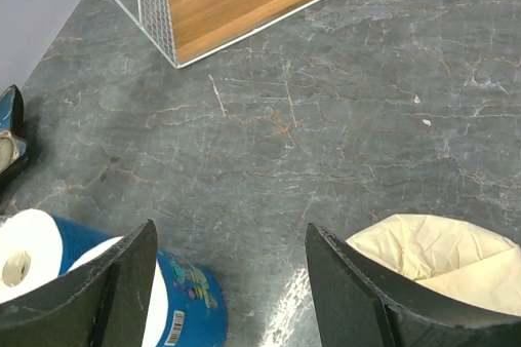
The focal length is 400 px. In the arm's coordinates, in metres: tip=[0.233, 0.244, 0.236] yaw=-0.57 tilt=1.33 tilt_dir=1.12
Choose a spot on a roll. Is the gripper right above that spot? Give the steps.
Roll: pixel (36, 245)
Going straight down, the gripper lands at: (345, 306)
Offset right in the image ≈ -0.251 m
Offset up in the image ≈ 0.055 m
Image right, in the arm's axes = (cos(yaw), sin(yaw)) = (cos(-0.57), sin(-0.57)) = (0.842, -0.540)
Image up, in the arm's axes = (-sin(yaw), cos(yaw)) = (0.540, 0.842)
Move = offset right · image right + offset up · image up = -0.251 · (0.842, -0.540) + 0.055 · (0.540, 0.842) = (-0.182, 0.182) m
Target = tip + move = (0.233, 0.244) + (-0.182, 0.182) = (0.051, 0.426) m
Length of the move = √((-0.182)² + 0.182²) = 0.257 m
Lined up (within 0.02 m)? 0.257 ≥ 0.02, so no
